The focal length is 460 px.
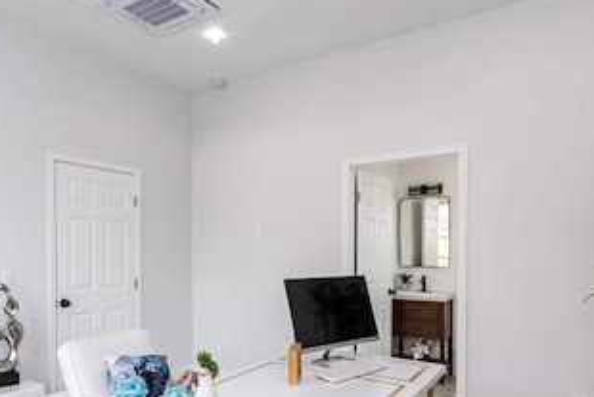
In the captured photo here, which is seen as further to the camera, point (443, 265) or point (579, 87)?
point (443, 265)

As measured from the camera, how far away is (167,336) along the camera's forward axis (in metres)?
4.17

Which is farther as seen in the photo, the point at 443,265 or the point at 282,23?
the point at 443,265

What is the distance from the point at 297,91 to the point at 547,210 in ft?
6.99

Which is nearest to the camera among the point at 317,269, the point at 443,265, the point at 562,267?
the point at 562,267

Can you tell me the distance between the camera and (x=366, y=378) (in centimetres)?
206

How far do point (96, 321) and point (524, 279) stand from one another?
3170 millimetres

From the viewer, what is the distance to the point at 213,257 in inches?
175

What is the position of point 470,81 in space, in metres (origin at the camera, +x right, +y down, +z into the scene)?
(1.16, -0.77, 3.42)

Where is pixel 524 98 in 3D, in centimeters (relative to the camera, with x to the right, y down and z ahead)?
(144, -61, 325)

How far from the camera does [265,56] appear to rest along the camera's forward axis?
12.9ft

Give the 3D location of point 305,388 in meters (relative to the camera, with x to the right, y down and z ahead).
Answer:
(0.02, 0.81, 1.89)

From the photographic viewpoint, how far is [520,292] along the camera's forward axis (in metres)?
3.11

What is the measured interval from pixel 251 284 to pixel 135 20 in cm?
235

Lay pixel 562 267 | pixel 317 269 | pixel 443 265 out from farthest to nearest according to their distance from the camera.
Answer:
1. pixel 443 265
2. pixel 317 269
3. pixel 562 267

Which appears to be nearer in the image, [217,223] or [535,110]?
[535,110]

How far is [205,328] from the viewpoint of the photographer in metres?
4.41

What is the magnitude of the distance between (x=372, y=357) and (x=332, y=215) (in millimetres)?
1603

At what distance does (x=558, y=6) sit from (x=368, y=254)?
218 centimetres

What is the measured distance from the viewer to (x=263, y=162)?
4.24 m

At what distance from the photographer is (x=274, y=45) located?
12.2 feet

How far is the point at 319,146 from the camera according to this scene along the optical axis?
3986mm

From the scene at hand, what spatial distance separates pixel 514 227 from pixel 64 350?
9.17 ft
